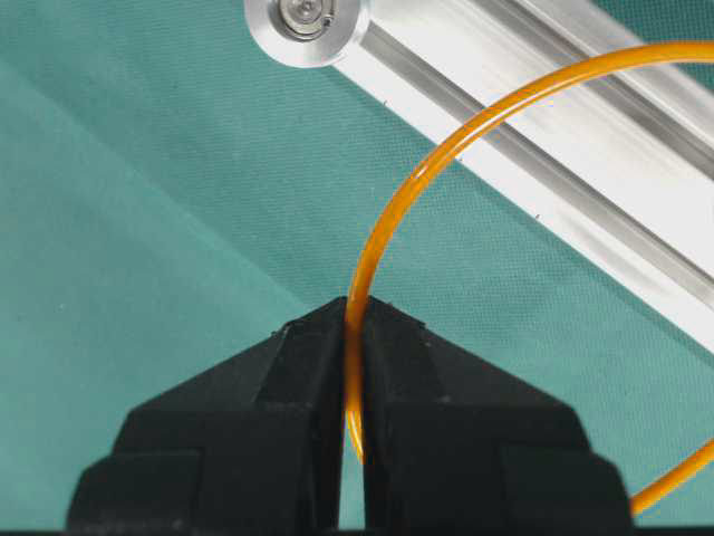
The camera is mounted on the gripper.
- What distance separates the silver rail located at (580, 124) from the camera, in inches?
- 8.3 inches
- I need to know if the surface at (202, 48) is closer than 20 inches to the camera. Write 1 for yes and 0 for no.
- 1
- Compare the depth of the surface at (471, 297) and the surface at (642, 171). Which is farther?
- the surface at (471, 297)
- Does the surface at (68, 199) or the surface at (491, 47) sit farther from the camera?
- the surface at (68, 199)
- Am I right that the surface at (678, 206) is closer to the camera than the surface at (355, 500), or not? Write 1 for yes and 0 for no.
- 1
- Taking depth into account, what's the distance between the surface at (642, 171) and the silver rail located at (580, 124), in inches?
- 0.9 inches
